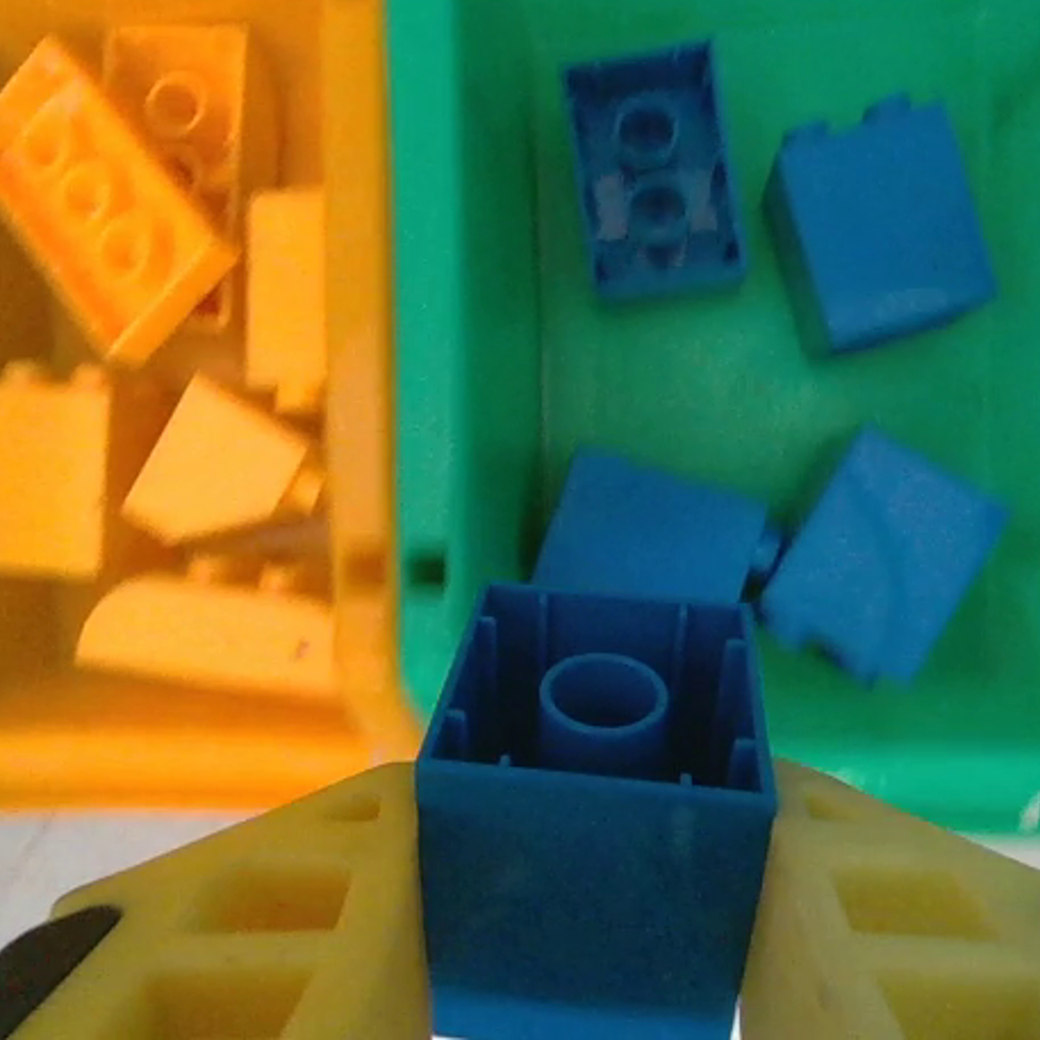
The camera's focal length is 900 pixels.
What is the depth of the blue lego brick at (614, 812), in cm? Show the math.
True span ≈ 3.0 cm
Edges: (419, 812), (772, 812)
Span in the image = 772 − 419 = 353 px
Distance = focal length × true span / span in the image = 900 × 3.0 / 353 = 7.6 cm
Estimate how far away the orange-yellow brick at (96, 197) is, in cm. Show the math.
True span ≈ 3.2 cm
Edges: (29, 254), (150, 153)
Span in the image = √((150 − 29)² + (254 − 153)²) = 158 px
Distance = focal length × true span / span in the image = 900 × 3.2 / 158 = 18.2 cm
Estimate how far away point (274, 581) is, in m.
0.18
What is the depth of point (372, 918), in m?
0.06
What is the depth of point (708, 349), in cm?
19.9
